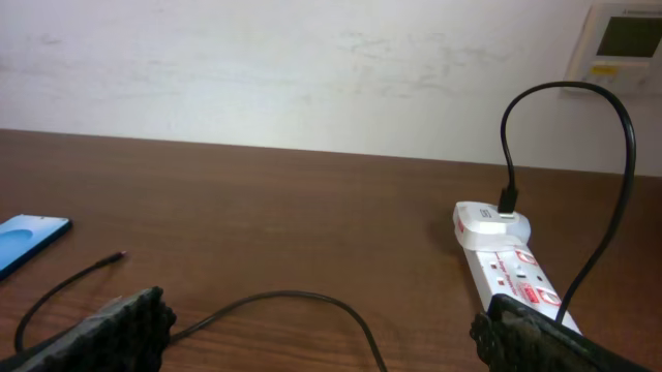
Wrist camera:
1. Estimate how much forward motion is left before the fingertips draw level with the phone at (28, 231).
0.247 meters
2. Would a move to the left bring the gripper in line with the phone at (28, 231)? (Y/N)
Y
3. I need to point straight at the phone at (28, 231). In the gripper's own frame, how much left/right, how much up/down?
0.341 meters left / 0.134 meters down
